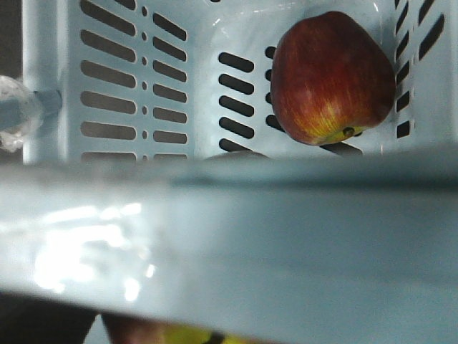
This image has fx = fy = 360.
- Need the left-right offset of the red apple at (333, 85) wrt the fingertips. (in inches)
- 2.4 inches right
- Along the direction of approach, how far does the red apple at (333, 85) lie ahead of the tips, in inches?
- 4.3 inches
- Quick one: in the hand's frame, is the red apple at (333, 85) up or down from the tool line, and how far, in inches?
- 1.4 inches up
